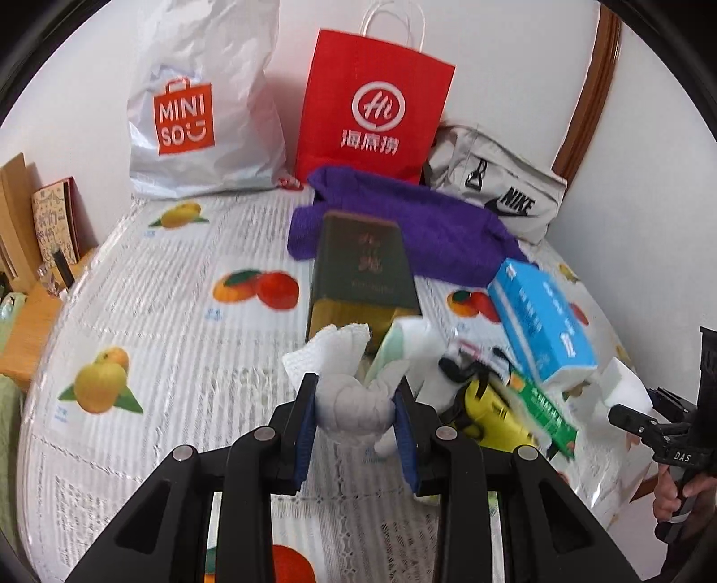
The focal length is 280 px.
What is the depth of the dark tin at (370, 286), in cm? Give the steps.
Real size ~ 7.7 cm
Edge pixels: (312, 277), (417, 294)
Size in the image = sqrt((417 - 312)**2 + (294 - 277)**2) = 106 px
Distance = focal length * real size / size in the image = 280 * 7.7 / 106 = 20.3 cm
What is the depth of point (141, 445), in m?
0.13
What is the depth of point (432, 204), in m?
0.45
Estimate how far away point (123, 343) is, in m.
0.17
